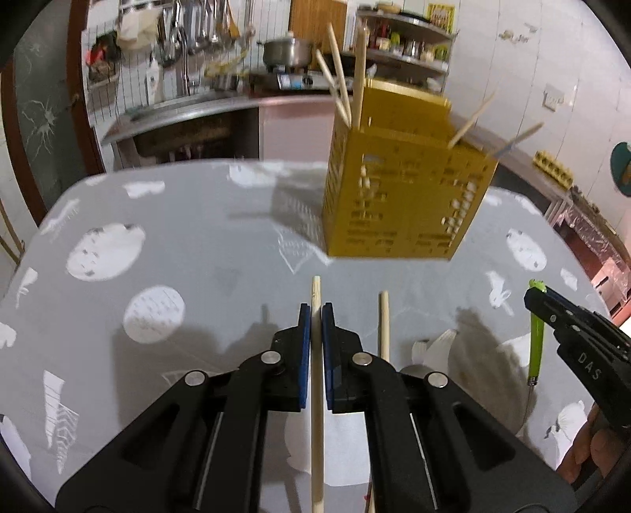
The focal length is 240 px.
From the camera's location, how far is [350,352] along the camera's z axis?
8.2 cm

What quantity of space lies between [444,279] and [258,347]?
0.641ft

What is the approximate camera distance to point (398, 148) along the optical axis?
16.5cm

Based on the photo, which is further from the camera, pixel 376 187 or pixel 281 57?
pixel 281 57

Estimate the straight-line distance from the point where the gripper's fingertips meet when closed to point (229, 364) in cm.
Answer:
8.1

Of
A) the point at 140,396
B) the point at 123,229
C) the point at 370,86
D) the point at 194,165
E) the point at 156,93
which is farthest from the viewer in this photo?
the point at 156,93

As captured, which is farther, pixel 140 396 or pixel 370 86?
pixel 370 86

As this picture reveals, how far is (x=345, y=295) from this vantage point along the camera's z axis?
209 mm

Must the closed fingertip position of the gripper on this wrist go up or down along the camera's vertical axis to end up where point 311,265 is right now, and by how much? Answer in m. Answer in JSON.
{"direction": "up", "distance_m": 0.022}

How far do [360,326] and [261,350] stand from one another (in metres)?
0.080

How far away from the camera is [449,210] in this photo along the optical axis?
209mm

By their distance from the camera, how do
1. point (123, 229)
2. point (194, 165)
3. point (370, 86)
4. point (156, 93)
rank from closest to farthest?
point (370, 86) < point (123, 229) < point (194, 165) < point (156, 93)

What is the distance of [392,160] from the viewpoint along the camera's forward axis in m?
0.172

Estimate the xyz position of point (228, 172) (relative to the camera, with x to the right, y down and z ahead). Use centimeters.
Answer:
(-12.6, -11.5, 32.7)

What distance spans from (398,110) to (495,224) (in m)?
0.260

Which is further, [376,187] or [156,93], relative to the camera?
[156,93]

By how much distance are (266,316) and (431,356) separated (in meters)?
0.139

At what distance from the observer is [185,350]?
0.509 feet

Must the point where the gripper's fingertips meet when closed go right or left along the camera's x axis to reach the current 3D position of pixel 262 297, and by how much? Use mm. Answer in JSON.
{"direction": "left", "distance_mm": 44}

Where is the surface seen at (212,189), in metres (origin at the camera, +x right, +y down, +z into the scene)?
(-0.137, -0.082, 0.298)

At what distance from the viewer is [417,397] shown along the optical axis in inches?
2.38

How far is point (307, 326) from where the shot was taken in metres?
0.100

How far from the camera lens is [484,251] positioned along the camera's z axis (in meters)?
0.272

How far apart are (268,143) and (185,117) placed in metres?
0.400

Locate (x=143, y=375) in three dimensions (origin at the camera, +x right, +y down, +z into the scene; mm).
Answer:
(-129, 94, 131)

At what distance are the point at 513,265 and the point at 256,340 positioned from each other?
33.6 centimetres

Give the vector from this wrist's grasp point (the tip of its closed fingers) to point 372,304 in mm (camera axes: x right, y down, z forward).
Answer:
(50, 12, 74)
